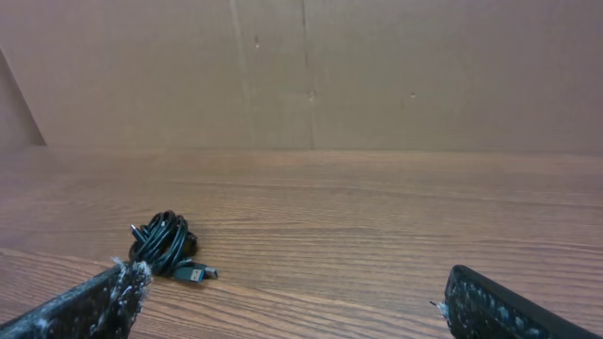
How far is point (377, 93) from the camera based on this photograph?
57.3cm

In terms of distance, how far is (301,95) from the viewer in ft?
2.02

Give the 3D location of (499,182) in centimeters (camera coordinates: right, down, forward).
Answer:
(30.7, 2.2, 46.4)

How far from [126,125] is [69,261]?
46.0 centimetres

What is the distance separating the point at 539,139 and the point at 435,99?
191 mm

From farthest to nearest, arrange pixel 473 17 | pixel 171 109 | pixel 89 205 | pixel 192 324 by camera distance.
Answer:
pixel 171 109 > pixel 89 205 > pixel 473 17 > pixel 192 324

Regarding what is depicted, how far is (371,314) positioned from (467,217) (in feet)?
0.67

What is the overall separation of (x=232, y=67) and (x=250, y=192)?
0.909 feet

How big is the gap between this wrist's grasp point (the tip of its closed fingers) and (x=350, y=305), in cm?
23.2

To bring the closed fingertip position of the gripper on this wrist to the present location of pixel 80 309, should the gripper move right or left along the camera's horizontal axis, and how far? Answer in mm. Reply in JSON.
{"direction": "left", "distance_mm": 48}

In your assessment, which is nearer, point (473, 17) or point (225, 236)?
point (225, 236)

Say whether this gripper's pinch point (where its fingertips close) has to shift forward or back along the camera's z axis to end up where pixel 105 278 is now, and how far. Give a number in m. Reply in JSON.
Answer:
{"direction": "back", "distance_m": 0.019}

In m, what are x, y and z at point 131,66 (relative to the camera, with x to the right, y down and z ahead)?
(-0.383, -0.233, 0.695)

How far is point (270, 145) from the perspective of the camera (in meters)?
0.68

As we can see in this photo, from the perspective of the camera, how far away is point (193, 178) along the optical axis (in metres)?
0.59

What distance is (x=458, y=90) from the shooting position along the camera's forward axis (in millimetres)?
532

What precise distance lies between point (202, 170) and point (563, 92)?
65.1 centimetres

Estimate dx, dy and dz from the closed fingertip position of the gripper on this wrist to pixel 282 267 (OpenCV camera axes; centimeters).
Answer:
(-1.9, 8.1, 25.9)

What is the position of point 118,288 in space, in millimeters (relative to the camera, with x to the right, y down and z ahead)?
(-48, 32, 80)

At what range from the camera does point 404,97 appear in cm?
56.2

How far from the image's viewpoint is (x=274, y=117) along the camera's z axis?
2.139 feet

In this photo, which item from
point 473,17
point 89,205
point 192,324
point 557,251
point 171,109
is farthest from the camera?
point 171,109

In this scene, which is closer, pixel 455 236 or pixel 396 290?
pixel 396 290

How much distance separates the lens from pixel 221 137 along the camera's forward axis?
712mm

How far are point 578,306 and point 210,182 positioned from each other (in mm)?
519

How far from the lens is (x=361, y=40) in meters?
0.54

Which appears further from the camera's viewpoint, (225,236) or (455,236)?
(225,236)
